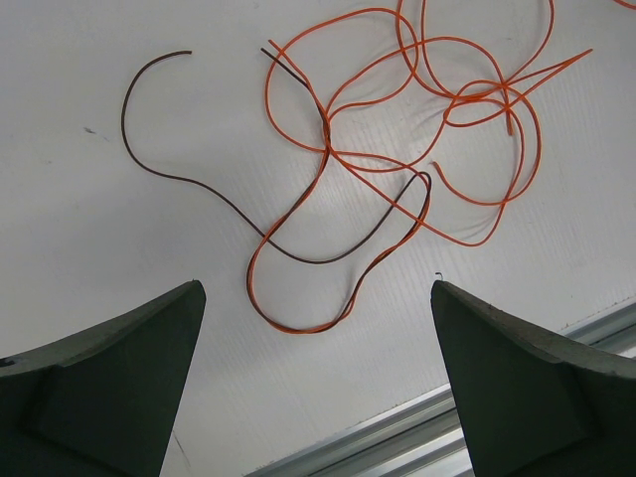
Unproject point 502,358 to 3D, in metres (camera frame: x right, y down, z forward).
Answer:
(0.043, 0.027, 0.092)

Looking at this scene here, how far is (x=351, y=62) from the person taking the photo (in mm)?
262

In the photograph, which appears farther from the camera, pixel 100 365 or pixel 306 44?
pixel 306 44

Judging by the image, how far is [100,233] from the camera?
0.849 feet

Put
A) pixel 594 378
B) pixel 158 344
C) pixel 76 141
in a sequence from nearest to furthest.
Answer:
pixel 594 378, pixel 158 344, pixel 76 141

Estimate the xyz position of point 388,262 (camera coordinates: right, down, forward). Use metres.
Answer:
(0.049, 0.013, 0.285)

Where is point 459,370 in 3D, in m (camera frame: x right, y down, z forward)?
(0.043, 0.039, 0.120)

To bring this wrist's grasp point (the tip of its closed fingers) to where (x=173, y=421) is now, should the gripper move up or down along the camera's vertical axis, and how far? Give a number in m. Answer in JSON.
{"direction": "down", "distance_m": 0.038}

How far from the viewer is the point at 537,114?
0.282 metres

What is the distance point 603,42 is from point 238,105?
26.7cm

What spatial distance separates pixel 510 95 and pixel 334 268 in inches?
6.99

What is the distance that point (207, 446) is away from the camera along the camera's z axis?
290 millimetres

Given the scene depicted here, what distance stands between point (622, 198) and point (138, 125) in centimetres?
36.0

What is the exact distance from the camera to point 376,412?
0.303 meters

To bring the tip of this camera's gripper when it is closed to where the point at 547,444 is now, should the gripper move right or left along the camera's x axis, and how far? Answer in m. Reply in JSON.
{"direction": "right", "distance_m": 0.045}

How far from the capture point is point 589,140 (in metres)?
0.290

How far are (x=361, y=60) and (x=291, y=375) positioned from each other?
0.750 ft

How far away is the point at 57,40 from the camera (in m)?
0.240

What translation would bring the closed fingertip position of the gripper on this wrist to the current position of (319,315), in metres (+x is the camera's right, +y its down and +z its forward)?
(0.001, 0.034, 0.135)

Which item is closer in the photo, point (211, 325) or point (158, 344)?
point (158, 344)

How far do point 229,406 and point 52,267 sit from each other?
0.511 ft

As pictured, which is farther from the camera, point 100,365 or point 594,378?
point 100,365

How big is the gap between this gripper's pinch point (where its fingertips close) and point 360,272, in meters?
0.138

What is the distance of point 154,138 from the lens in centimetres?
25.4

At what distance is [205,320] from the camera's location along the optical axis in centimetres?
27.5

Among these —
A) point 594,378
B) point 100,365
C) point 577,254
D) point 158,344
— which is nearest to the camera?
point 594,378

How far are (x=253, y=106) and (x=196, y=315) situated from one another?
0.166 metres
